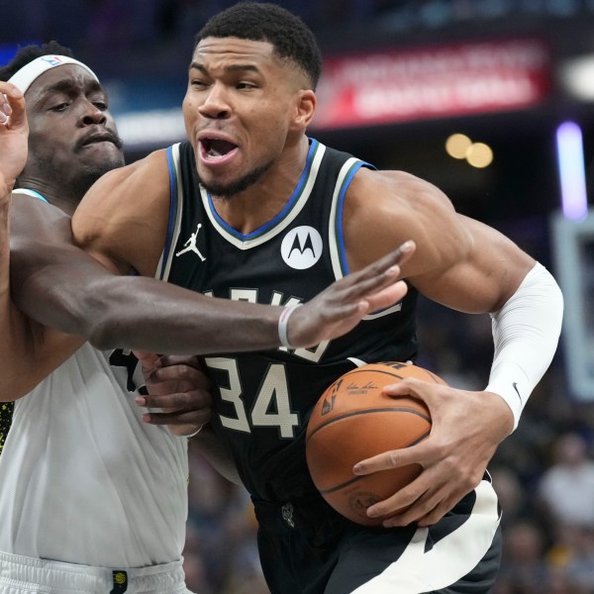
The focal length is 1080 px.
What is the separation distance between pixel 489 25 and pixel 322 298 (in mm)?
8080

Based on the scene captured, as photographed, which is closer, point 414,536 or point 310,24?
point 414,536

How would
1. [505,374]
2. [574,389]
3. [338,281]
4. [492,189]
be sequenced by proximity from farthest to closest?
[492,189], [574,389], [505,374], [338,281]

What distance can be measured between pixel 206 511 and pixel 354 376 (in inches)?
230

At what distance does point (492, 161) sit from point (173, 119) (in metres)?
4.27

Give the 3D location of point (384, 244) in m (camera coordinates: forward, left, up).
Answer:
(3.15, -0.25, 0.15)

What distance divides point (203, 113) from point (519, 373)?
124cm

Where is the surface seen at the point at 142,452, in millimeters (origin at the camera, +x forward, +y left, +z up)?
(3557, 508, -511)

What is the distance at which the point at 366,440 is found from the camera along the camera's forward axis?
2.93 metres

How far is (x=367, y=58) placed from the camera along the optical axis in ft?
33.8

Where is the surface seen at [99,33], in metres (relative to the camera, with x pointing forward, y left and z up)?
(11.46, 2.09, 2.79)

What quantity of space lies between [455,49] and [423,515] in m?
7.89

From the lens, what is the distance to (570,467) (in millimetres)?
8703

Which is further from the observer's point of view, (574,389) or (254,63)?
(574,389)

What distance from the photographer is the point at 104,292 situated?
3.00 metres

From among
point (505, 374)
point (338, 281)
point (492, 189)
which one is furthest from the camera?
point (492, 189)

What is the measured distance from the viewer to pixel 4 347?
3.16 metres

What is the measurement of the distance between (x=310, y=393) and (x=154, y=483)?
2.19 ft

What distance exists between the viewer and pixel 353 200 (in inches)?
126

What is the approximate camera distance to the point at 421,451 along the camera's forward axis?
290 cm

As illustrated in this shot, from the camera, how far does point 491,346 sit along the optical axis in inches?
424

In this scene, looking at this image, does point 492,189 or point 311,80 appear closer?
point 311,80

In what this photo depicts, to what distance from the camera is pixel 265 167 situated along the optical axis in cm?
326
